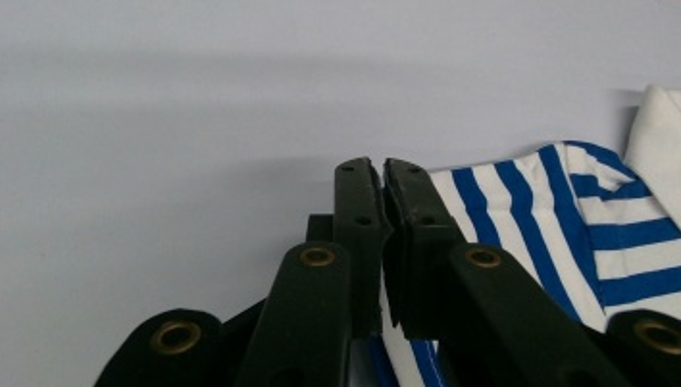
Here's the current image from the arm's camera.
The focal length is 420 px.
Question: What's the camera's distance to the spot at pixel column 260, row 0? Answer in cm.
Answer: 14.7 centimetres

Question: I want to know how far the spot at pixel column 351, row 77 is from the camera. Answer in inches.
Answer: 5.8 inches

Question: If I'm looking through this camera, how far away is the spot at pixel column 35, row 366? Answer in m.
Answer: 0.095 metres

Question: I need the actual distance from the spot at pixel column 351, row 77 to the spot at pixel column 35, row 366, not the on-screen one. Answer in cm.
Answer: 11.9 centimetres

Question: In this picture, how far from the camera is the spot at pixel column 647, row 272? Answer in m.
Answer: 0.150 metres

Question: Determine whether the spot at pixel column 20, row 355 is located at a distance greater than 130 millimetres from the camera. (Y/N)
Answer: N

